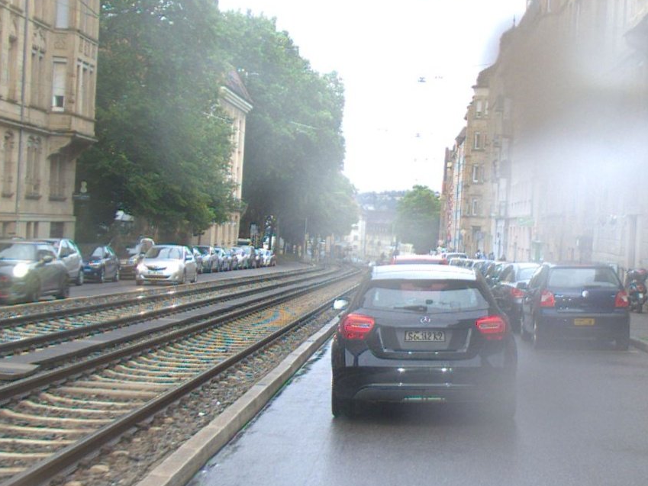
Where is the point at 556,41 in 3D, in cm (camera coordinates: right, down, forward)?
(1174, -973, 6154)

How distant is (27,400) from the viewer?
1258cm

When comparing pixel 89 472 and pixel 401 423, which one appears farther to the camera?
pixel 401 423

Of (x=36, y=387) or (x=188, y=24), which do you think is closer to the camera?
(x=36, y=387)

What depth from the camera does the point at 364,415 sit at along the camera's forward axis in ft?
36.2

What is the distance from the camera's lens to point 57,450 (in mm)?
9905

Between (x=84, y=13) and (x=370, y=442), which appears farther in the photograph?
(x=84, y=13)

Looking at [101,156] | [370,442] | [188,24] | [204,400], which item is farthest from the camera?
[188,24]

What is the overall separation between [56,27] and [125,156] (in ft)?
24.0

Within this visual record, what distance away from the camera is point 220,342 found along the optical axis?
71.4 ft

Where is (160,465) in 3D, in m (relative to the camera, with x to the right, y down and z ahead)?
(-1.14, 1.49, 8.84)

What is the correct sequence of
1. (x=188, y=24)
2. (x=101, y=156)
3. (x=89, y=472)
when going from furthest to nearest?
(x=188, y=24), (x=101, y=156), (x=89, y=472)

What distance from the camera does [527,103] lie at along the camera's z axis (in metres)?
77.5

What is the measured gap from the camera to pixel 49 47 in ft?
181

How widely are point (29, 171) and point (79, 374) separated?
132ft

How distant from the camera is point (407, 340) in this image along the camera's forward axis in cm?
1102

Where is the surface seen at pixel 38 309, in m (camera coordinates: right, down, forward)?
(-5.70, 1.27, 25.54)

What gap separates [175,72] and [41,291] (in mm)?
38825

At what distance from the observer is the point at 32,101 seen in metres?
53.0

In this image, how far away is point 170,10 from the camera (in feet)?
230

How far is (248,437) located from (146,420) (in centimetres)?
115

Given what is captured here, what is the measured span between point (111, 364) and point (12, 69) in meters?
37.4

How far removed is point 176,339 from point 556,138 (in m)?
43.2
